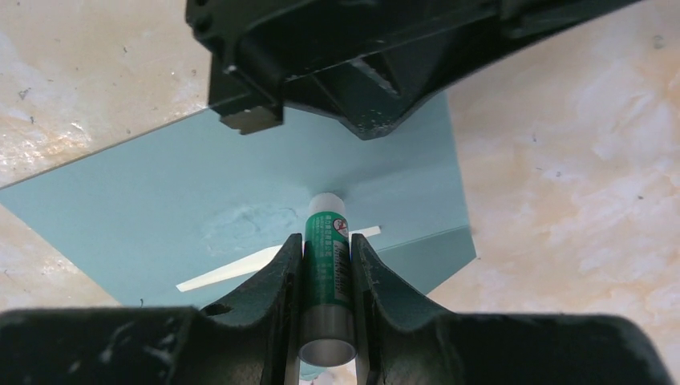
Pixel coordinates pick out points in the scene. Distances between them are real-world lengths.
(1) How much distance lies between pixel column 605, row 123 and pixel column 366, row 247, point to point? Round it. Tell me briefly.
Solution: 0.13 m or so.
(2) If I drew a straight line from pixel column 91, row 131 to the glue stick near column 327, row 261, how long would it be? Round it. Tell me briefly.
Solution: Just about 0.12 m.
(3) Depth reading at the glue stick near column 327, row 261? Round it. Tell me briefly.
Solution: Around 0.13 m.
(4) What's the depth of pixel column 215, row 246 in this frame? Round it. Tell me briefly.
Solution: Approximately 0.20 m.
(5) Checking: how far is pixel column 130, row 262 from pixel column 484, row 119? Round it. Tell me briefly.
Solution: Just about 0.21 m.
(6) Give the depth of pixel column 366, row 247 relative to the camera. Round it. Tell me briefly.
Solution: Estimated at 0.13 m.
